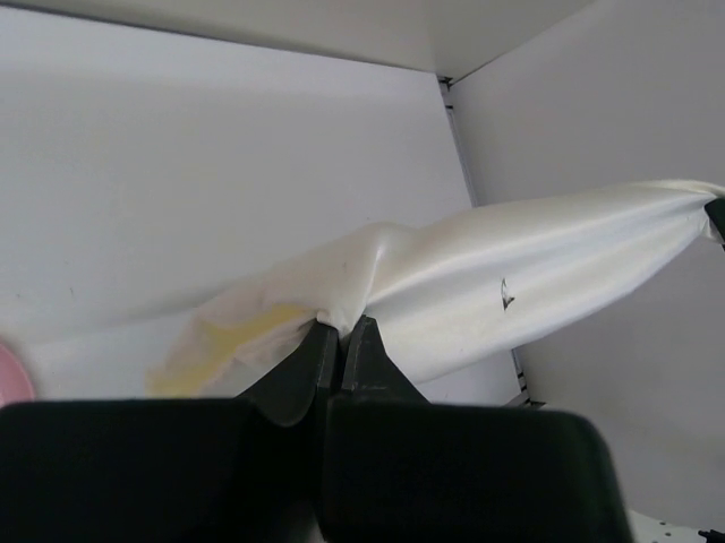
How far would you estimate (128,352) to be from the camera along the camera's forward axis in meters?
0.482

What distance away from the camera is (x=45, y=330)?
1.451 feet

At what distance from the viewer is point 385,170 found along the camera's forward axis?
0.779 metres

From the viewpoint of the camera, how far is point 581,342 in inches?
34.85

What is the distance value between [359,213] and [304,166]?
118mm

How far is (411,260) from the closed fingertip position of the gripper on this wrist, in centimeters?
4.1

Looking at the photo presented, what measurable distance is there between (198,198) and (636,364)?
804 millimetres

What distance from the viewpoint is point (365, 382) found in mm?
88

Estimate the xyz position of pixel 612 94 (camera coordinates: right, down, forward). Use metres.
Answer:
(0.438, -0.318, 0.772)

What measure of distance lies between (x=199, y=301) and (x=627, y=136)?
749mm

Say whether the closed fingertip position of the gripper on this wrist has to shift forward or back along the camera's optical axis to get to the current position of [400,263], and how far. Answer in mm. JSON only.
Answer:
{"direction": "forward", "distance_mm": 21}

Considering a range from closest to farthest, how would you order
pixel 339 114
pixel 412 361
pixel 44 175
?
pixel 412 361 < pixel 44 175 < pixel 339 114

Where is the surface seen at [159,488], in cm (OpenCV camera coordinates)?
(-1.4, 1.5, 3.1)

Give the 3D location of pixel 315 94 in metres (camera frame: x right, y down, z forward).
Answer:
(-0.075, -0.288, 0.703)

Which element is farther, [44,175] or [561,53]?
[561,53]

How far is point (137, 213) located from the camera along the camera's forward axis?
0.510m

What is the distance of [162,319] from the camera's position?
51.0 cm

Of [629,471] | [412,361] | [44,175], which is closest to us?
[412,361]

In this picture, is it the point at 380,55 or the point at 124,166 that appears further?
the point at 380,55

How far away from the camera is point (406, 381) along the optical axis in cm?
9.0

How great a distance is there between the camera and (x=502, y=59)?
906 millimetres

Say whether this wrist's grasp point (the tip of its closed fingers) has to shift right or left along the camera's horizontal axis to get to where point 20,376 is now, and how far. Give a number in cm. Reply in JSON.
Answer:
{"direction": "left", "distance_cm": 32.1}

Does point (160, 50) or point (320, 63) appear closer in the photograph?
point (160, 50)

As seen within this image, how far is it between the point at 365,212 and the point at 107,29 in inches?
16.44

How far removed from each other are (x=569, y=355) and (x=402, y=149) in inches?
21.13

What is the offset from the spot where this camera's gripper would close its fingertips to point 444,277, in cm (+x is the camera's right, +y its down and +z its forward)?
(3.9, -1.6, 3.0)

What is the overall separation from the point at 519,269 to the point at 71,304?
1.487ft
